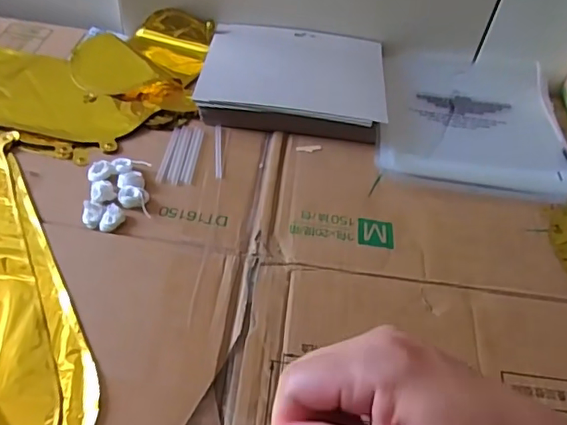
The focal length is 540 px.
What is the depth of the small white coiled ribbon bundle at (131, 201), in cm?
50.0
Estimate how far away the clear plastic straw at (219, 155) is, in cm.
55.2
